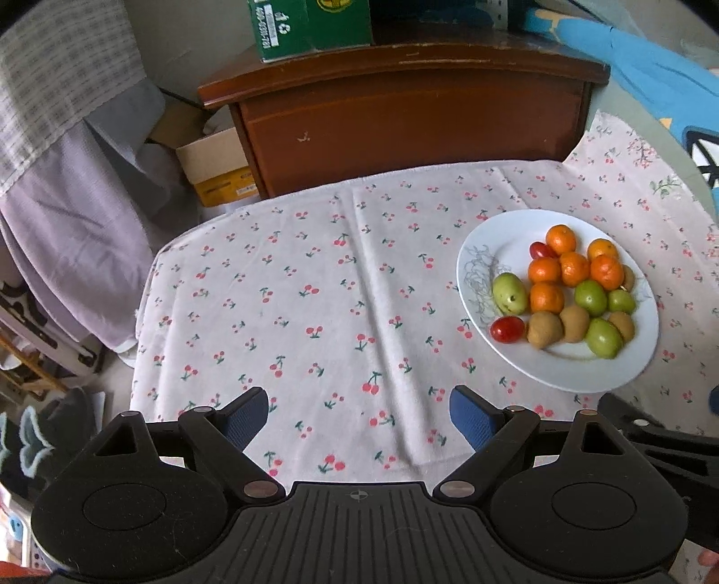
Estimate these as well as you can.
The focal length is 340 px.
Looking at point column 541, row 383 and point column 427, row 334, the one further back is point column 427, row 334.
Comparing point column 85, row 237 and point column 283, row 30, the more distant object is point column 85, row 237.
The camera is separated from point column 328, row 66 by 0.26 metres.
